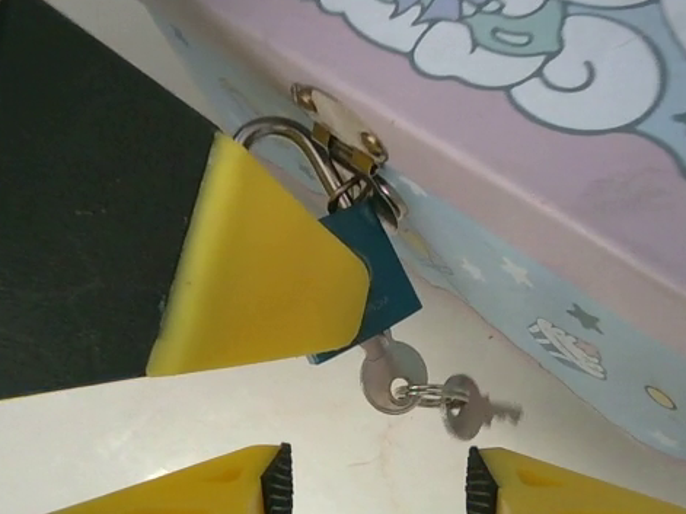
In pixel coordinates where y counts downward from the top row, which of the small silvery key at pixel [386, 372] or the small dark blue padlock at pixel [377, 274] has the larger y value?

The small silvery key.

If you convert top-origin pixel y to y-up coordinates using y' = height - y, which has the smaller y', the small silvery key at pixel [386, 372] or the small dark blue padlock at pixel [377, 274]?

The small silvery key.

After mirroring the image top-to-bottom, is the pastel cartoon tin at pixel [593, 109] on the right or left side?

Right.

